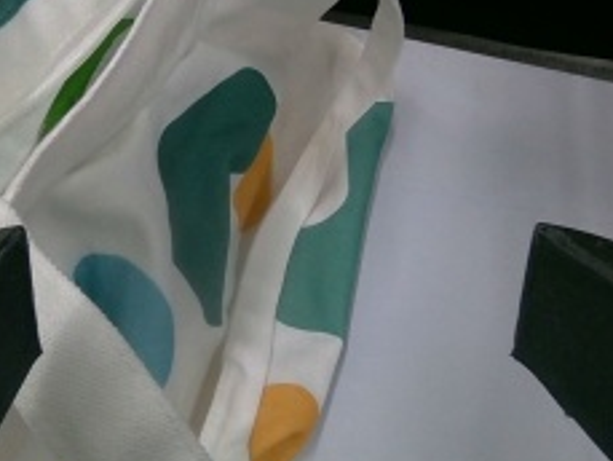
So how far away from us is point (x=105, y=365) in this picture?
0.110 metres.

How far does the camera sit from point (x=103, y=237)?
0.179 metres.

So is point (x=456, y=288) further from the camera than 0.5 metres, would you say? Reply YES or NO.
NO.

Can you tell how much farther the camera is from point (x=266, y=432) than from point (x=595, y=317)?
0.163 metres.

How far is point (x=105, y=365) to point (x=46, y=156)?
0.056 metres.

What's the depth of point (x=46, y=156) in this frame?
0.134 metres.

How far is point (x=595, y=317) away from point (x=456, y=288)?
0.254 metres.

